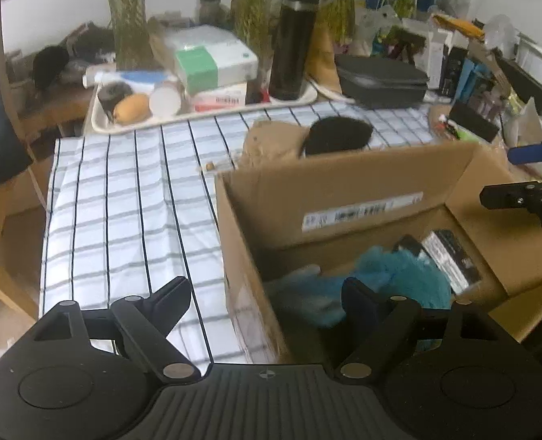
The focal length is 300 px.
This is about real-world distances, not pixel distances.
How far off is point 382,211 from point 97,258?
0.975 ft

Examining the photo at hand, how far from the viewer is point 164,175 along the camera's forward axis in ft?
1.252

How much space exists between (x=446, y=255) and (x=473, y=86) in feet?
1.863

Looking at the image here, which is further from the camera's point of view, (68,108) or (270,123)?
(68,108)

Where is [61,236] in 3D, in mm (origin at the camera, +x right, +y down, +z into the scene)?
(-258, 22, 304)

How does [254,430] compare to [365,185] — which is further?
[365,185]

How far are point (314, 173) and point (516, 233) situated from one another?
0.207 m

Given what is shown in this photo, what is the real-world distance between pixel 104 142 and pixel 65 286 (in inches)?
9.72

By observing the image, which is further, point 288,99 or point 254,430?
point 288,99

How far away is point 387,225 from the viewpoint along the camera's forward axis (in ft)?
0.897

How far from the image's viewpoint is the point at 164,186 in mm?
369

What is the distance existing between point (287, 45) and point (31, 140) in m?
0.792

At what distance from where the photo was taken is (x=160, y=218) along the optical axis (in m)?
0.337

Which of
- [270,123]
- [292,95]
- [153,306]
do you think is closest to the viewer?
[153,306]

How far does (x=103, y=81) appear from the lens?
0.480m

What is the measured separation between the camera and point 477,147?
0.236m

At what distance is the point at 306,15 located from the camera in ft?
1.330

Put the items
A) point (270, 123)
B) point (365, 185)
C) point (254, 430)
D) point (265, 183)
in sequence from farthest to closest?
point (270, 123)
point (365, 185)
point (265, 183)
point (254, 430)

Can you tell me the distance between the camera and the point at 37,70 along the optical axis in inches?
22.18

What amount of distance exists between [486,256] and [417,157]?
0.138 m

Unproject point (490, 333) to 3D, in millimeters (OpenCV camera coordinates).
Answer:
(68, 35, 69)

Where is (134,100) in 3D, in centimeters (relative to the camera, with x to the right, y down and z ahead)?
(-22.2, -19.3, 42.3)

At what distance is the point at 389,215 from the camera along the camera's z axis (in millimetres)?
255
